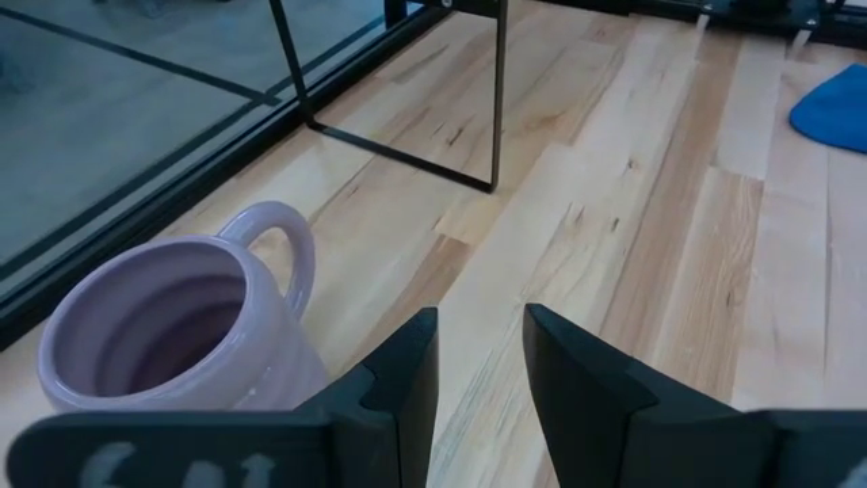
If the wrist camera were remounted upside down, on which side of the lilac mug would the gripper show up in its photos, left or right?
left
Which of the handle or the lilac mug has the larger y coordinate if y increases downward in the image?
the lilac mug
